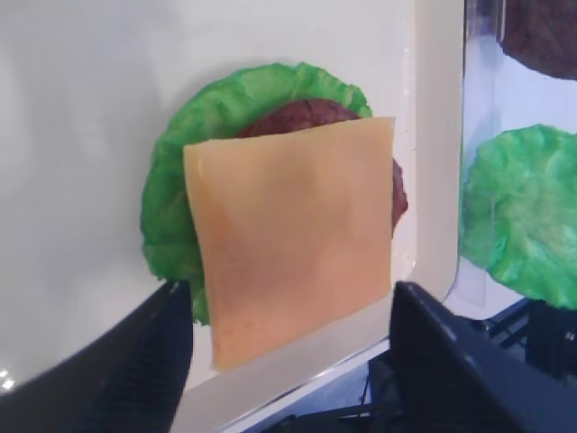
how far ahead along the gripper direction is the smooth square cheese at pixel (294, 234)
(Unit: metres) 0.040 metres
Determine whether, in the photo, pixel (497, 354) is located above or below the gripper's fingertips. below
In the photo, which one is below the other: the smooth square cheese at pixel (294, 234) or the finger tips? the finger tips
